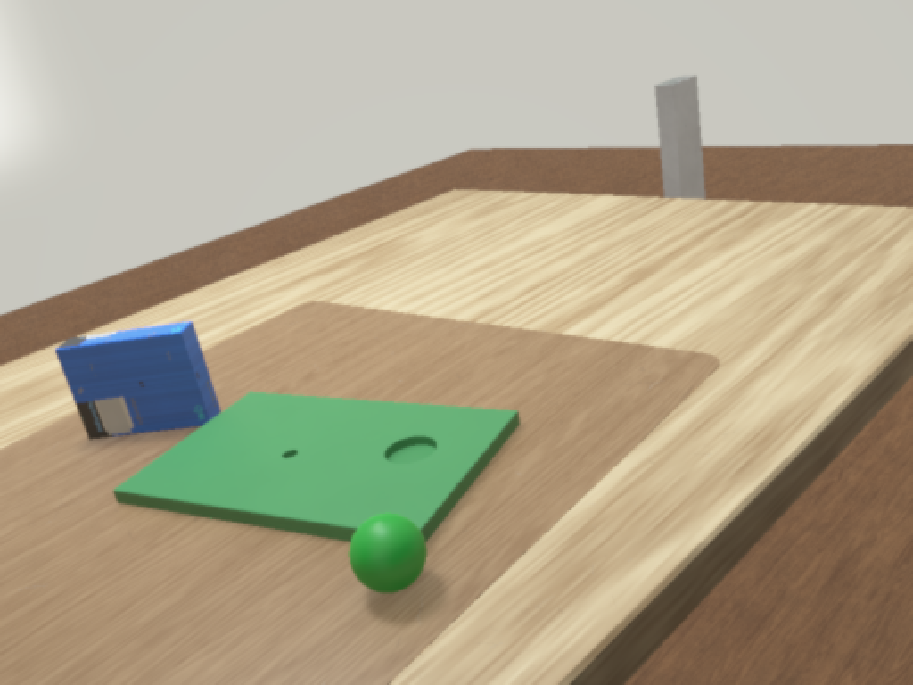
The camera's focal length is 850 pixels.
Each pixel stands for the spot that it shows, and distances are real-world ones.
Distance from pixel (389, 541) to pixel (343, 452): 13 cm
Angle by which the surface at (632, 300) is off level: 0°
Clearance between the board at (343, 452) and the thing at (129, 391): 1 cm
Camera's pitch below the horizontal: 22°
